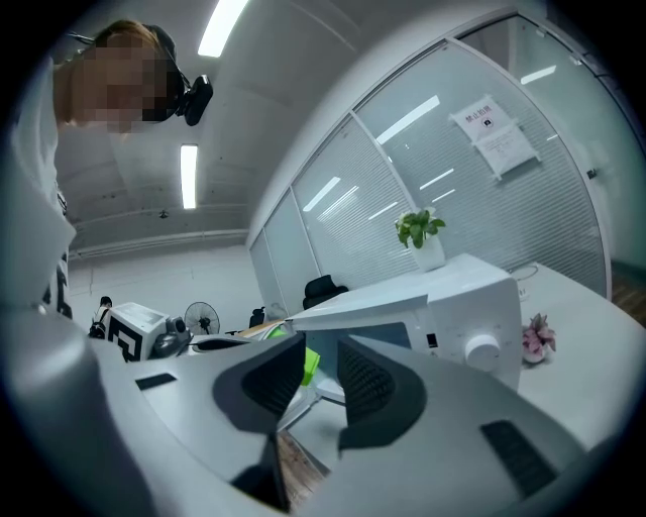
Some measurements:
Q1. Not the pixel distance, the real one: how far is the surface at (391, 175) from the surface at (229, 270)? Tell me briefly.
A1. approx 344.8 centimetres

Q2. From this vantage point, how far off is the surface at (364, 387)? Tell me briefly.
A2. About 7.0 centimetres.

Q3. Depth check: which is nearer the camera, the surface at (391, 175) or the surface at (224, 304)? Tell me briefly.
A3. Pretty sure it's the surface at (391, 175).

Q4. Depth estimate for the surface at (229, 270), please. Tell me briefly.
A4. It's roughly 304.5 centimetres from the lens.

